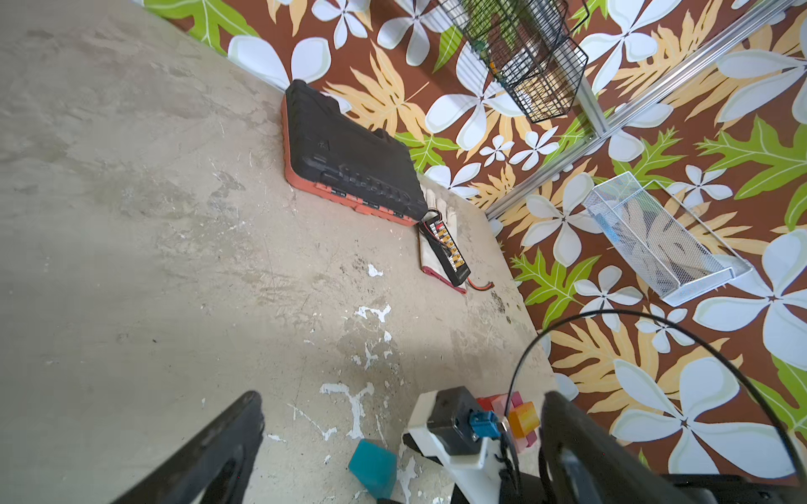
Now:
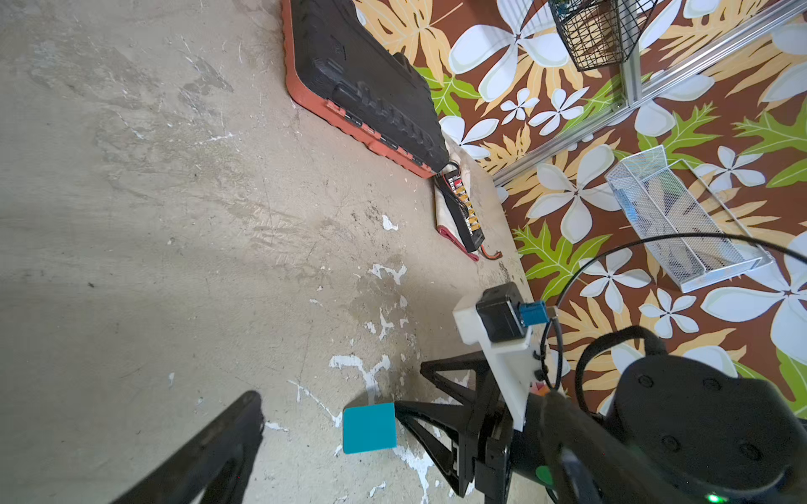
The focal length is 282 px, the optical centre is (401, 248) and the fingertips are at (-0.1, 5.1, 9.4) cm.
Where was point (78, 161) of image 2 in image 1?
[146, 261]
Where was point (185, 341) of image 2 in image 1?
[212, 376]
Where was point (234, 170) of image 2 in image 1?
[246, 248]
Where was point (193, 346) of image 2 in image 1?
[217, 379]
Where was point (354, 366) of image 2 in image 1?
[341, 392]
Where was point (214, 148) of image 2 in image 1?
[231, 235]
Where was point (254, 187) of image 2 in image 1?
[260, 259]
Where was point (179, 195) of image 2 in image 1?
[208, 273]
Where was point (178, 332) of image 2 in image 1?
[207, 370]
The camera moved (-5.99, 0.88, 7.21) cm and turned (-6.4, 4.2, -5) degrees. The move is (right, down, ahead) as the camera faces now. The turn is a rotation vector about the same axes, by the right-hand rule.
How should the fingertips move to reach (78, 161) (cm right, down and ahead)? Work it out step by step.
Match in image 1: (146, 261)
Lens distortion: small, but non-square pixels can throw off triangulation
Estimated depth ≈ 16.1 cm
Right of the camera ≈ -18.5 cm
Down from the camera ≈ -4.7 cm
From the fingertips = (right, down, depth) - fingertips = (-18.5, -4.7, 16.1) - (-0.1, 5.1, 9.4) = (-18.4, -9.8, 6.7) cm
Is that point where the fingertips would close? no
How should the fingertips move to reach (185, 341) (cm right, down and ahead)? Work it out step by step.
Match in image 1: (212, 376)
Lens distortion: small, but non-square pixels can throw off triangulation
Estimated depth ≈ 16.8 cm
Right of the camera ≈ -12.9 cm
Down from the camera ≈ 5.2 cm
From the fingertips = (right, down, depth) - fingertips = (-12.9, 5.2, 16.8) - (-0.1, 5.1, 9.4) = (-12.8, 0.1, 7.4) cm
Is that point where the fingertips would close? no
